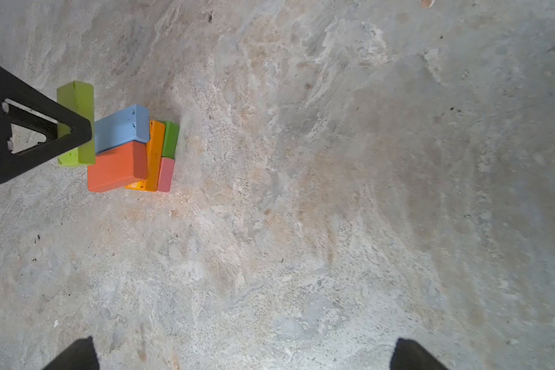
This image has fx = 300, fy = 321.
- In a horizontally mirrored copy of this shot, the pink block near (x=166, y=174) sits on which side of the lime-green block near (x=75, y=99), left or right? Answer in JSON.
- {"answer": "left"}
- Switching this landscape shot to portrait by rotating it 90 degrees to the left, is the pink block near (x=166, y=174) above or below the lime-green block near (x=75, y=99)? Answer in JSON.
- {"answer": "above"}
